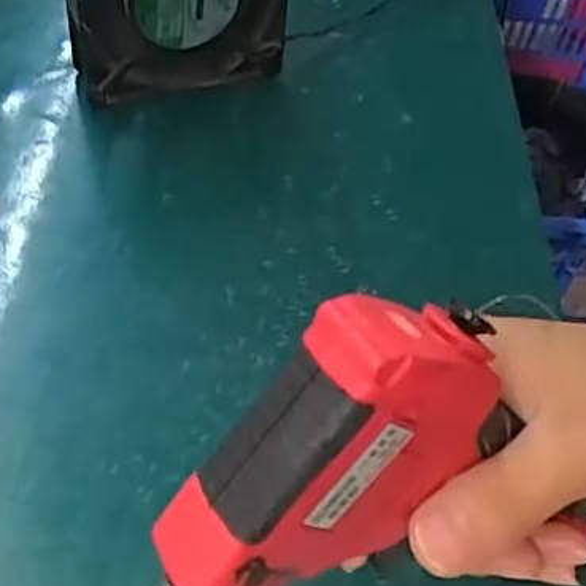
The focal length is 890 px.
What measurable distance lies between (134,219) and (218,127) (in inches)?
3.38

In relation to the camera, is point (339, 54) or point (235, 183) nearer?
point (235, 183)

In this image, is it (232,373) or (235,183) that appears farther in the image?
(235,183)

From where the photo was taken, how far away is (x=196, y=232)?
447 mm

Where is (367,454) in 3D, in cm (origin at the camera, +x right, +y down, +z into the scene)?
(1.7, 3.8, 21.4)

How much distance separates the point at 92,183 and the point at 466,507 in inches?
11.55

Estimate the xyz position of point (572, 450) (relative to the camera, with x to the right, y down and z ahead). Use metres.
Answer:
(0.072, 0.041, 0.240)

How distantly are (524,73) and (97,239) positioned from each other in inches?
47.11

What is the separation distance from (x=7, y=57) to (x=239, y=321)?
0.794 ft

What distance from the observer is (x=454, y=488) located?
0.781 ft

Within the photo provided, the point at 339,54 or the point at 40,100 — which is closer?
the point at 40,100

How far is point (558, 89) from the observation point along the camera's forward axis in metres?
1.406

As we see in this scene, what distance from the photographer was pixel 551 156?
1503 millimetres

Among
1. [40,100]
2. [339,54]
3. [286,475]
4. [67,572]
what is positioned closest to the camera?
[286,475]

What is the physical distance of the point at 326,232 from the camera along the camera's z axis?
1.480ft

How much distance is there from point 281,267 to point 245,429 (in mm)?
217

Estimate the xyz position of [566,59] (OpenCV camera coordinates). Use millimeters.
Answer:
(450, -386, 1482)

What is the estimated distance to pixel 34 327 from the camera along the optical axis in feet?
1.308

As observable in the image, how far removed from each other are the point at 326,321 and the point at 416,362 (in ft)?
0.078

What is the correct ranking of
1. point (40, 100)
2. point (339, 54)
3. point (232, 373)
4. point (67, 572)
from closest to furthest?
point (67, 572)
point (232, 373)
point (40, 100)
point (339, 54)

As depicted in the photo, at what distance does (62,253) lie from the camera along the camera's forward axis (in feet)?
1.399

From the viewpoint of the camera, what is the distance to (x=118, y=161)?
478 millimetres

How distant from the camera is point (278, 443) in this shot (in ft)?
0.693
